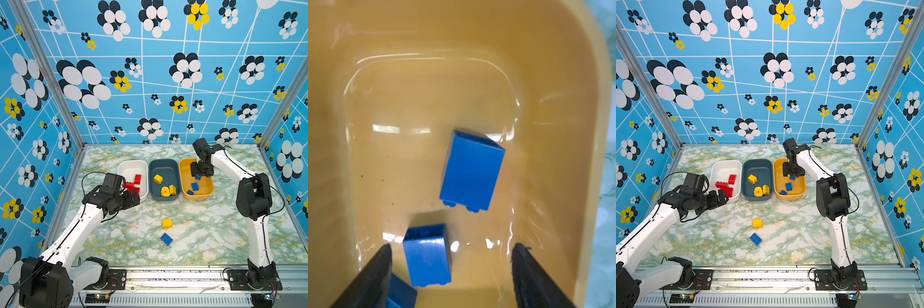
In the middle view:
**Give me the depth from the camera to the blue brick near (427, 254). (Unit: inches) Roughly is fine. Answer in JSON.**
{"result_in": 6}

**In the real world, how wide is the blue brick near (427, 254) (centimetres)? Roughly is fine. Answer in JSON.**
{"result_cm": 3}

